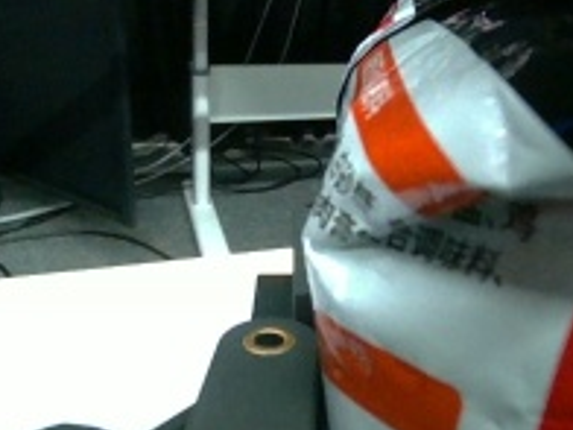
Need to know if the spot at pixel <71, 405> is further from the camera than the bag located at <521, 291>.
Yes.
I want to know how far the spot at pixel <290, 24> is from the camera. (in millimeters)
1685mm or so.
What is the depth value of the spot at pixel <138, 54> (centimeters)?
It's 161.8cm away.
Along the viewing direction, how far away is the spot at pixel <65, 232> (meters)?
About 1.613m from the camera.
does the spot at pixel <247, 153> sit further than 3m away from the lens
No.
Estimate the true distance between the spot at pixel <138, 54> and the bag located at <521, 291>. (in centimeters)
My estimate is 166.5cm.
